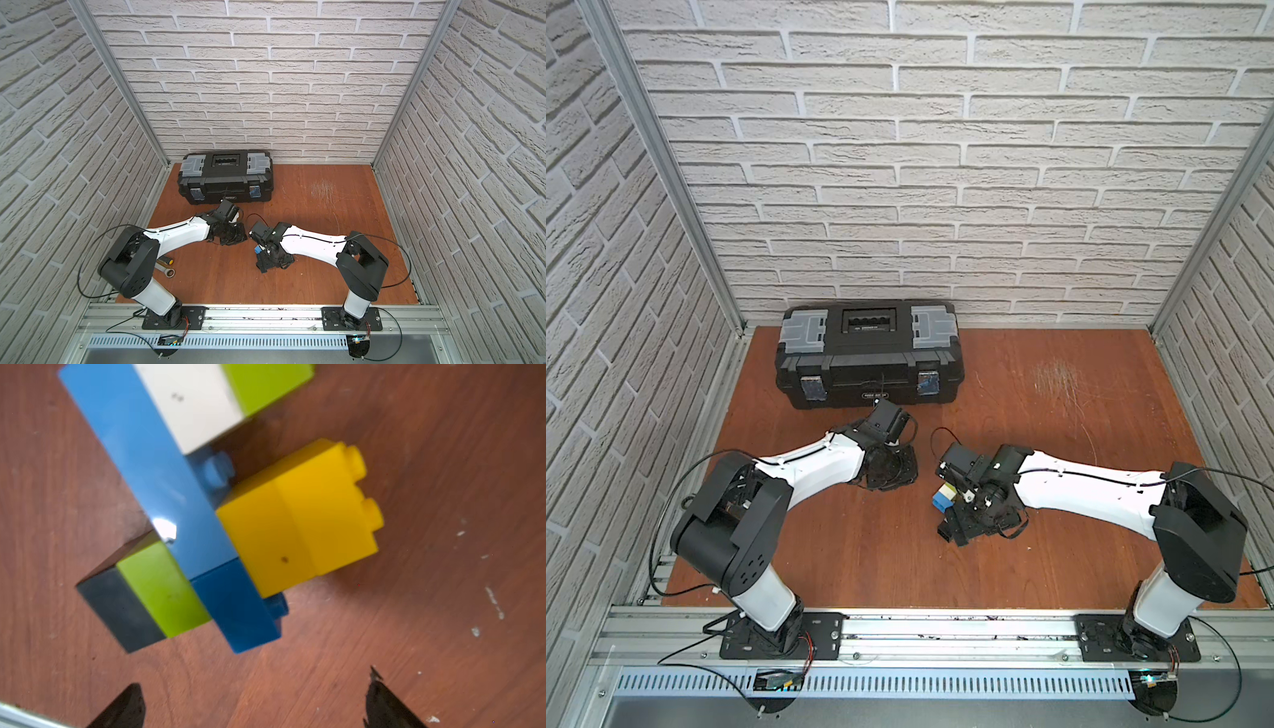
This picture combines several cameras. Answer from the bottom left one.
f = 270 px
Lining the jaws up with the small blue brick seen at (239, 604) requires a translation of 8 mm left and 34 mm up.
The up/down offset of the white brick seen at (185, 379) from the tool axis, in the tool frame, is 93 mm up.
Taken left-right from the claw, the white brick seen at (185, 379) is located 20 mm left.
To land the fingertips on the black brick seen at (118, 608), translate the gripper 50 mm left, 29 mm up and 11 mm forward.
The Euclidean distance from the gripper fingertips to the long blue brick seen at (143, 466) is 82 mm.
